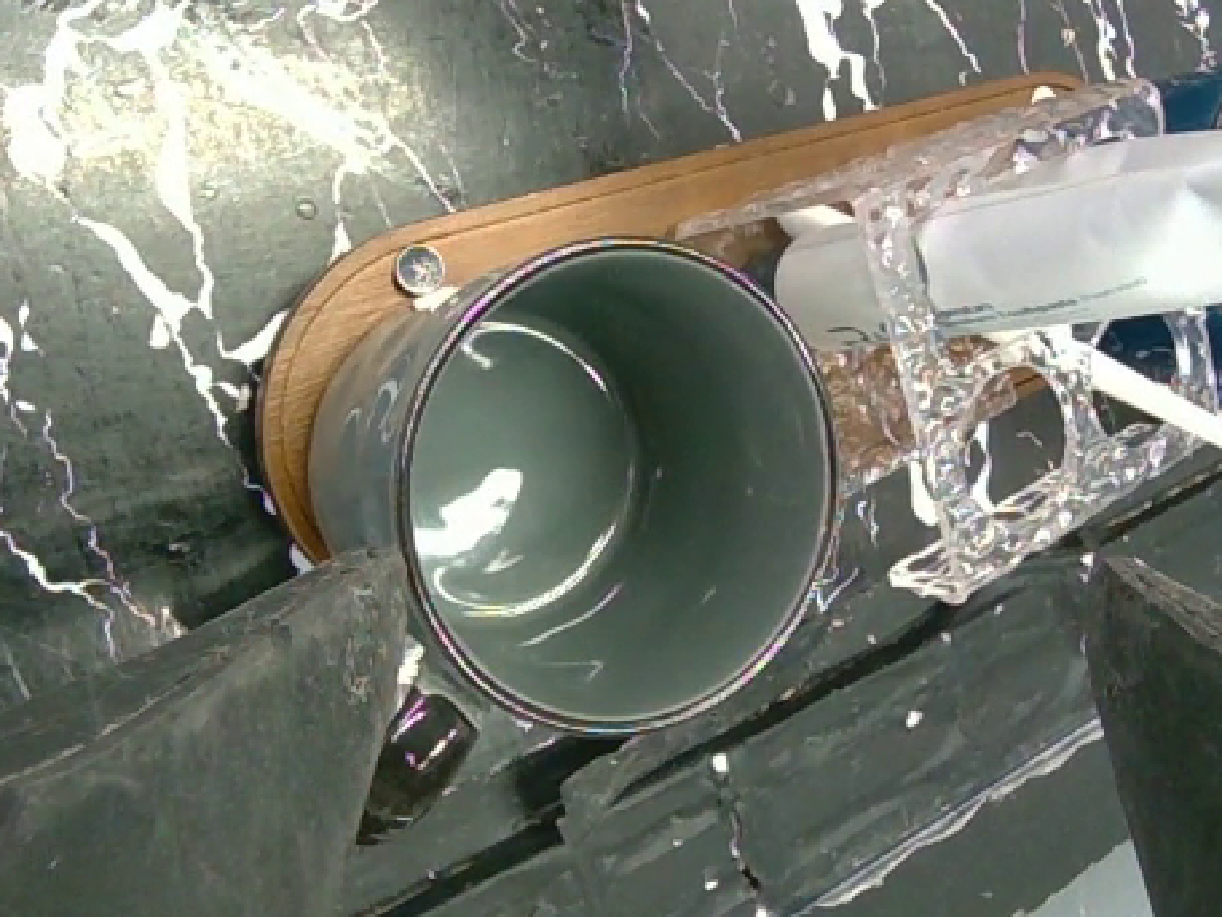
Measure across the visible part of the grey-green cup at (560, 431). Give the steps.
Real size ≈ 8.7 cm
Edge pixels: (494, 273), (681, 718)
Size in the image = √((681 − 494)² + (718 − 273)²) = 483 px
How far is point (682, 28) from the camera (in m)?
0.34
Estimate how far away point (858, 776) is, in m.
0.39
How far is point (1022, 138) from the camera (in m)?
0.26
